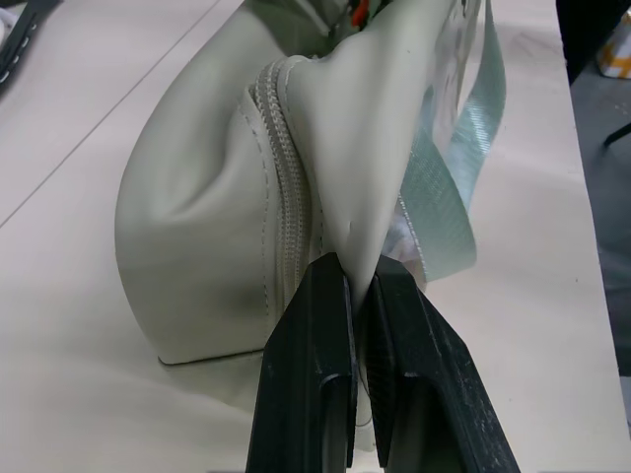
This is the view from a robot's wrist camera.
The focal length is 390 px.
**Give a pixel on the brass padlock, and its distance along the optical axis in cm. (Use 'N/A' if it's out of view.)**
N/A

**Distance of the surface at (455, 212) from the lens? Roughly is fine.**
about 13 centimetres

